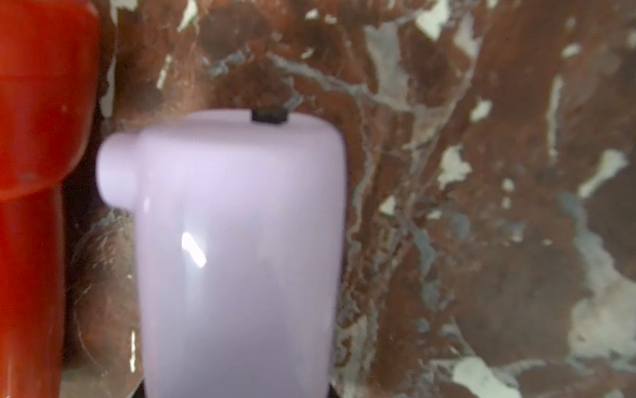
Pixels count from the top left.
Input: Does the point at x=103, y=224 lie beyond 6 cm of the camera? Yes or no?
Output: yes
Input: When you look at this picture and think about how far things are from the camera, which would you say is nearer, the point at x=398, y=76 or the point at x=98, y=342? Reply in plain English.
Output: It looks like the point at x=398, y=76 is nearer.
Input: What is the depth value of the point at x=391, y=196? I need it in cm. Reply in plain English.
Output: Somewhere near 9.0 cm.
Input: How much is the distance from the point at x=98, y=342 to the point at x=53, y=317? I need it in cm. Reply in plain English.
Output: It's about 2.9 cm.
Input: Find the distance between the point at x=442, y=89 and the camera. I need it in cm. Reply in plain English.
Output: Its depth is about 8.2 cm.
Input: What's the distance to the point at x=620, y=180 from the camera position? I need it in cm. Reply in plain English.
Output: 9.1 cm from the camera.
Input: Estimate the distance that separates the point at x=398, y=76 and the point at x=442, y=89. I need it in cm. Reply in plain English.
Output: That's roughly 0.9 cm.
